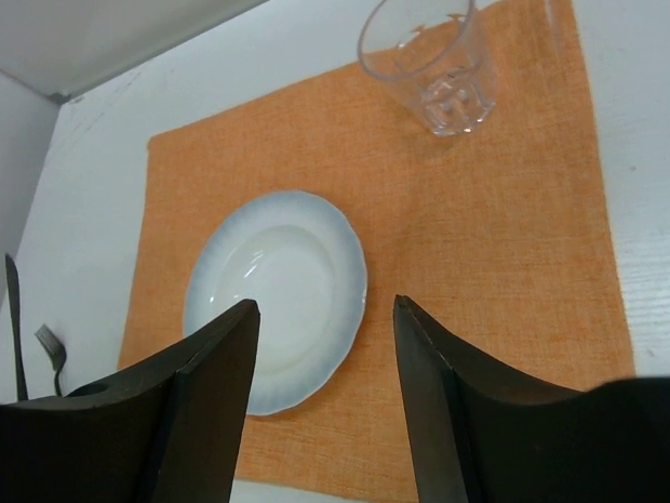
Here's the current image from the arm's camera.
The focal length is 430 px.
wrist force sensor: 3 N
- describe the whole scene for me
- The camera looks down at a white surface with an orange cloth laid over it, holding a white plate and a clear cup. A fork lies off to the left of the cloth, near a thin dark object at the edge of the view. Two black gripper fingers reach in from the bottom.
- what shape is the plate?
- The plate is round.
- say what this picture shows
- A wrist camera view of a table set with a white plate and a clear cup on an orange cloth, with dark gripper fingers in the foreground.
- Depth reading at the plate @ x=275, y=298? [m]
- 0.371 metres
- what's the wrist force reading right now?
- The wrist force sensor reads 3 N.
